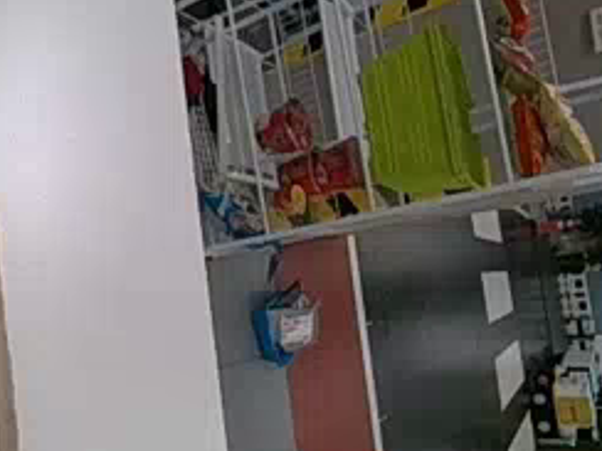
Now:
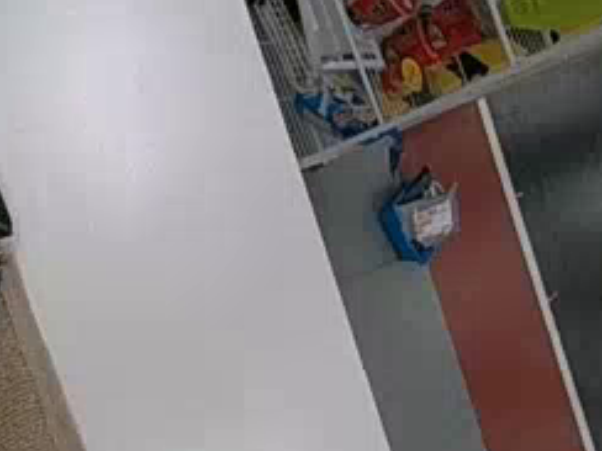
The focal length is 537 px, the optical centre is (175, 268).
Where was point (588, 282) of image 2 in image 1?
[412, 410]
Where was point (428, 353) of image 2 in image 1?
[273, 448]
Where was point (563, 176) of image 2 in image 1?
[404, 315]
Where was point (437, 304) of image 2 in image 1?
[288, 404]
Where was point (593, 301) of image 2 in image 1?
[414, 428]
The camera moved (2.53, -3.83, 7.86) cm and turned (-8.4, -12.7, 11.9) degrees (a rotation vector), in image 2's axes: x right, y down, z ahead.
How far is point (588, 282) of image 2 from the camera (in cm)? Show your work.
In image 1: (412, 410)
Lens distortion: too large to triangulate
Depth: about 254.7 cm
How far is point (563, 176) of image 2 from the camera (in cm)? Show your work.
In image 1: (404, 315)
Lens distortion: small
With the camera's turn undone = (404, 315) rotated by (8.4, 12.7, -11.9) degrees = (560, 169)
Disparity in y = 169 - 176 = -7 px, too small to triangulate
Depth: about 260.7 cm
